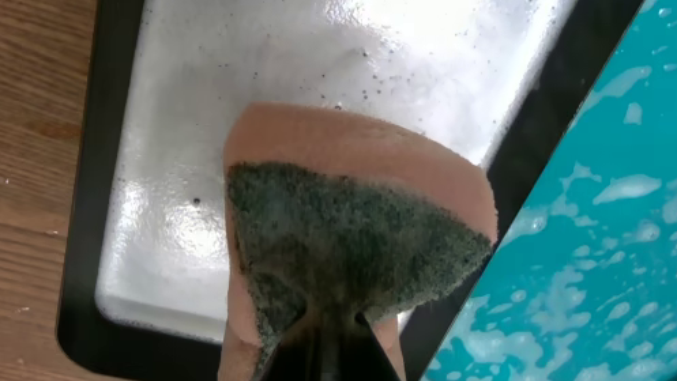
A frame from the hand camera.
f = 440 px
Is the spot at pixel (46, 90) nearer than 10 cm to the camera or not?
no

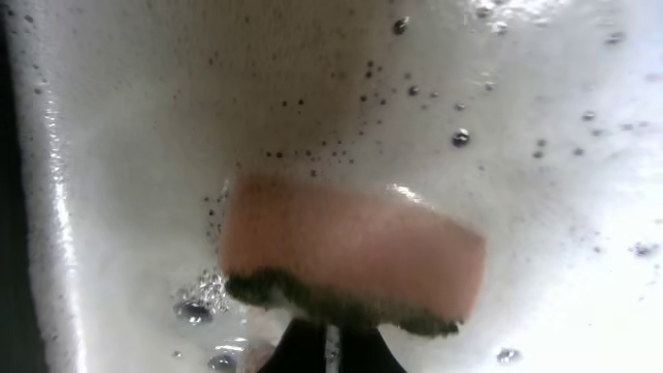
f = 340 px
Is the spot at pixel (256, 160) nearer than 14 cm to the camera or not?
yes

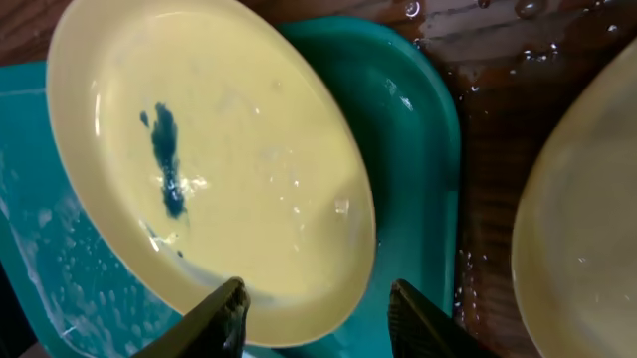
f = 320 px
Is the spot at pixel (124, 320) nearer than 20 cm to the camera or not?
no

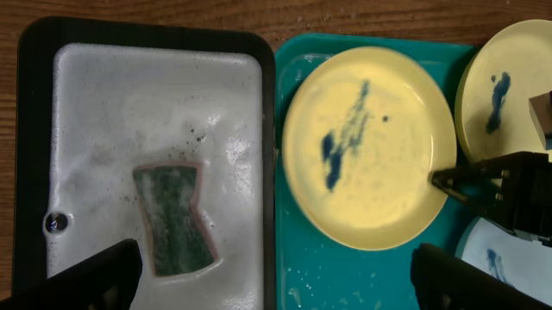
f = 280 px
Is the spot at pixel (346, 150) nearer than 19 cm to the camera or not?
no

